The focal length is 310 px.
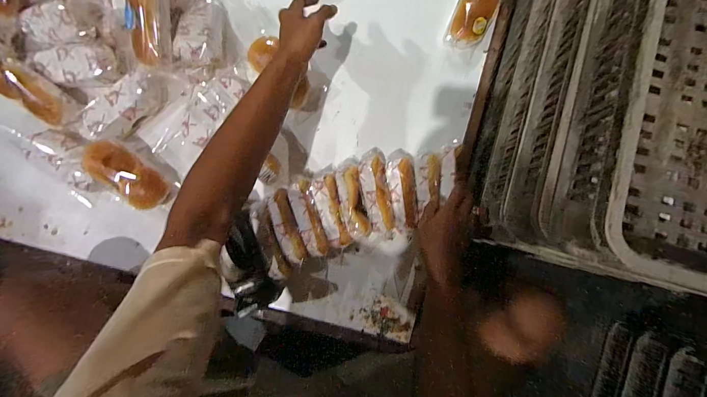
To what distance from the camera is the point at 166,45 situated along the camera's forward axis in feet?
1.677

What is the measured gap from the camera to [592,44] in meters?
0.375

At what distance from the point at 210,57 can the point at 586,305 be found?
2.218ft

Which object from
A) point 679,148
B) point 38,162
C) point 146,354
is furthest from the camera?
point 38,162

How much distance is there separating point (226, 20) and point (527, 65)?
22.17 inches

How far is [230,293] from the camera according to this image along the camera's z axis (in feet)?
1.756

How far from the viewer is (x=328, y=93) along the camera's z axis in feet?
1.987

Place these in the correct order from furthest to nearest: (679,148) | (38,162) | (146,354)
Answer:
1. (38,162)
2. (679,148)
3. (146,354)

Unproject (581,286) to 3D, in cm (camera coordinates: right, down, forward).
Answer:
(29.4, 11.4, 40.0)

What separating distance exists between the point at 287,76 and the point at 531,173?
0.375 m

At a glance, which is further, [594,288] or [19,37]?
[19,37]

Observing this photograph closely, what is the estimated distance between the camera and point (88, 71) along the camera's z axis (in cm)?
55.2

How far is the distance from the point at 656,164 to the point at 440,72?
37.1 centimetres

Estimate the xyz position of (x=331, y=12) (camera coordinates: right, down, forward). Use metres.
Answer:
(-0.033, -0.281, 0.468)

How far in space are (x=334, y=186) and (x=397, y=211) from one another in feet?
0.398

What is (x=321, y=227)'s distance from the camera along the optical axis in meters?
0.554

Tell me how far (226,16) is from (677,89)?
71.8cm

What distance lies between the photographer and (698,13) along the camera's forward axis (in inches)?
14.94

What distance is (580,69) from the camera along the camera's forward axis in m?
0.376

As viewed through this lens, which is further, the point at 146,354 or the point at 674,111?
the point at 674,111

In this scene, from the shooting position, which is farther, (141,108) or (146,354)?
(141,108)

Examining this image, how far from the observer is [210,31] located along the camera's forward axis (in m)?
0.538

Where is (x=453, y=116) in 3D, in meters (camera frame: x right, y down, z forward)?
(0.198, -0.163, 0.614)
